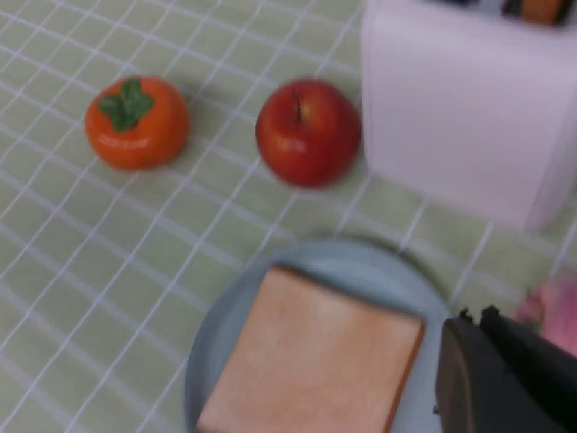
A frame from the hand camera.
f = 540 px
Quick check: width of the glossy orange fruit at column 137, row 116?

9.1 cm

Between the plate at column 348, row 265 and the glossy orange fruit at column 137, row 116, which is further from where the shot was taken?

the glossy orange fruit

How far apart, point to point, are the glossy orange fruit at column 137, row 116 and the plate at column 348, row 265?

22.0 cm

